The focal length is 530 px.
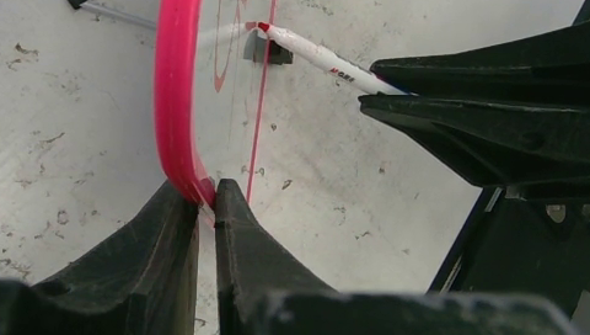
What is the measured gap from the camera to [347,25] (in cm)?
46.7

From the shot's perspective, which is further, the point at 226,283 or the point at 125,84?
the point at 125,84

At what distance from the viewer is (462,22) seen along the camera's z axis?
0.554m

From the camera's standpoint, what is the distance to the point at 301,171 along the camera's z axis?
41.8cm

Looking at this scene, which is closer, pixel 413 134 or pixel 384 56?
pixel 413 134

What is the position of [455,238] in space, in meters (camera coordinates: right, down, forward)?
(0.141, 0.062, 0.503)

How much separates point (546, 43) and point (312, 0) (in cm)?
24.2

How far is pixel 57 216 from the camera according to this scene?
31.1 cm

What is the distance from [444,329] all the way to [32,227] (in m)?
0.315

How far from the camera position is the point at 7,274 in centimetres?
29.2

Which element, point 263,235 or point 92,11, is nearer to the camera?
point 263,235

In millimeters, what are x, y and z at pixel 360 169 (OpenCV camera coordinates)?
(52, 1, 451)

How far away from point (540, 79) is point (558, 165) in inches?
1.52

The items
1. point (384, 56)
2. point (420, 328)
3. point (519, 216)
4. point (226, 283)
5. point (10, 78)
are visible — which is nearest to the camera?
point (420, 328)

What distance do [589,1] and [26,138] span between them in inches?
26.86

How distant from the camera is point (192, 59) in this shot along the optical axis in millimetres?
81

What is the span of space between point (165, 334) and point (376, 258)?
0.383 m

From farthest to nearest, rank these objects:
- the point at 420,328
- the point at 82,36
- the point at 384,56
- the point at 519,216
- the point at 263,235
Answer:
1. the point at 519,216
2. the point at 384,56
3. the point at 82,36
4. the point at 263,235
5. the point at 420,328

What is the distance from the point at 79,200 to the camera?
319 millimetres

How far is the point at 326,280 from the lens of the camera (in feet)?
1.371

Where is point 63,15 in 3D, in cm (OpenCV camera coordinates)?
(-15.1, -9.9, 32.6)

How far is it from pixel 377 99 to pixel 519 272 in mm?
338

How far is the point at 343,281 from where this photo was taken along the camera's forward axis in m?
0.426
